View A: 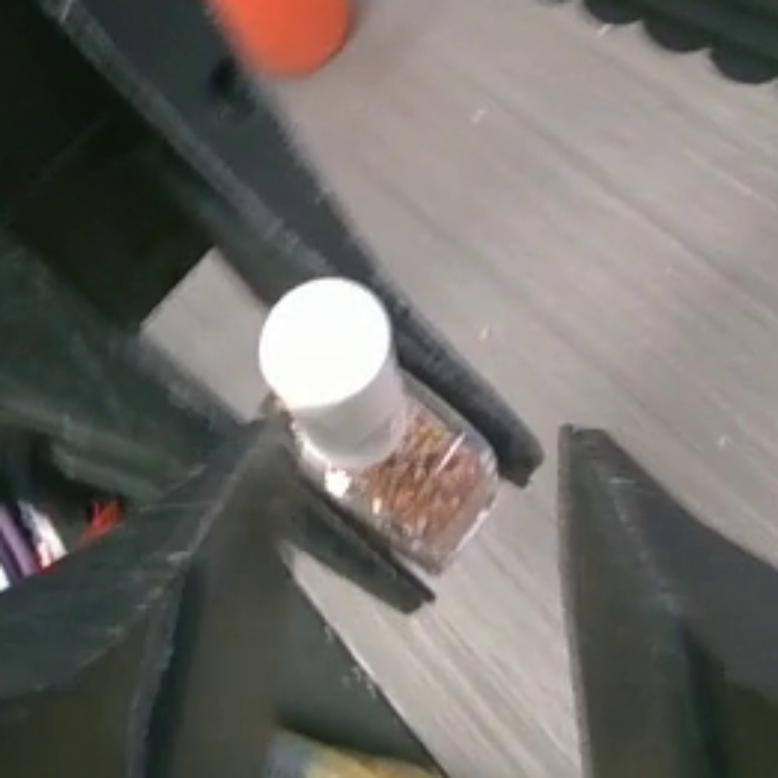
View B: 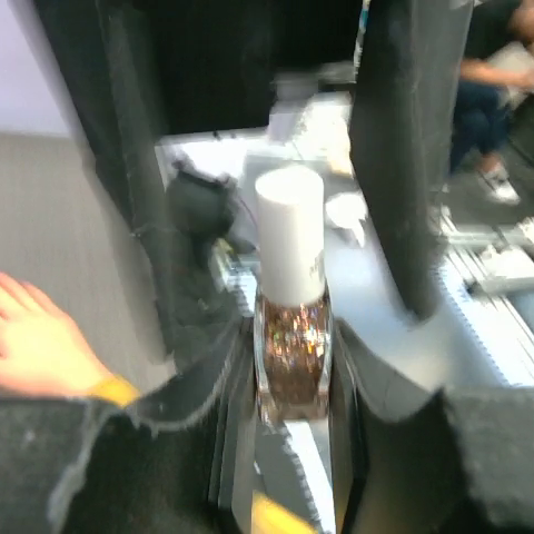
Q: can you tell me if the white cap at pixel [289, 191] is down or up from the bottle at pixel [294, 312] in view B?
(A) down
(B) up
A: (B)
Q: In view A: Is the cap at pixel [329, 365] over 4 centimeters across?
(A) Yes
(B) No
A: (B)
